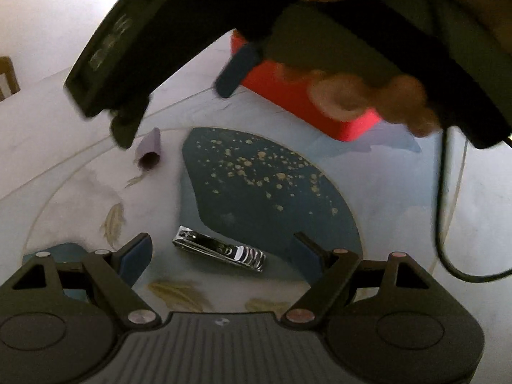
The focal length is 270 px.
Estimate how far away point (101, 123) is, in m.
0.28
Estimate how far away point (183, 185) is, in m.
0.21
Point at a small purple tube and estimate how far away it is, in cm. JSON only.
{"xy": [150, 150], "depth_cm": 21.6}
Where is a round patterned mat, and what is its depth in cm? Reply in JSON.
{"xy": [260, 185], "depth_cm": 20.3}
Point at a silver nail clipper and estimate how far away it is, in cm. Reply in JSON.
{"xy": [221, 250], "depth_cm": 15.7}
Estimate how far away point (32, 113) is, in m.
0.32
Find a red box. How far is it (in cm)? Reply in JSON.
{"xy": [296, 91], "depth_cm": 25.3}
